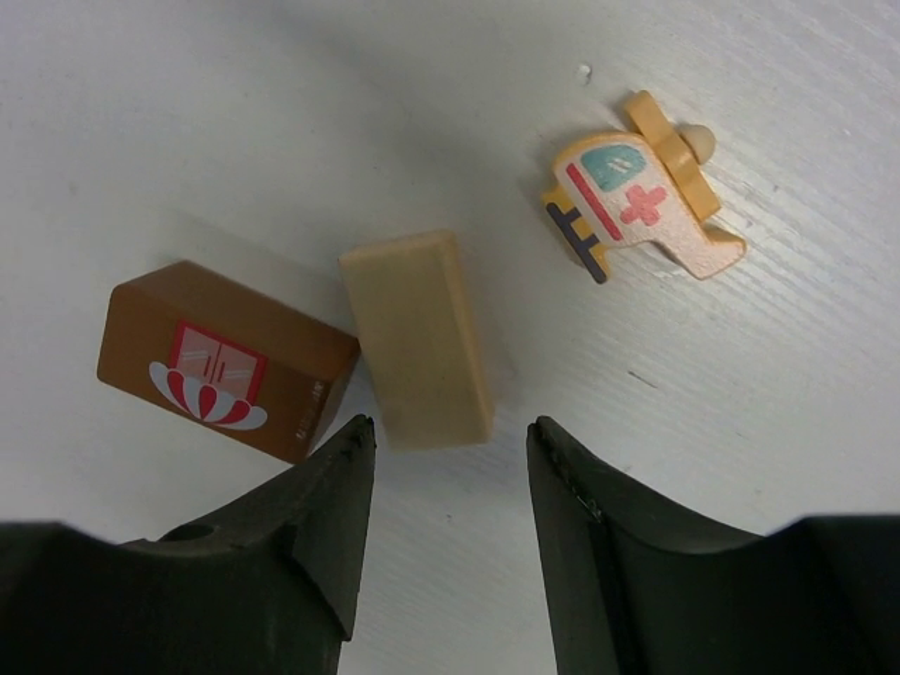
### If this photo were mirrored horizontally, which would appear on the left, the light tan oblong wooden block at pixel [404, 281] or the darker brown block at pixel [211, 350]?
The light tan oblong wooden block.

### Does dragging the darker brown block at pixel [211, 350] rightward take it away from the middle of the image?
No.

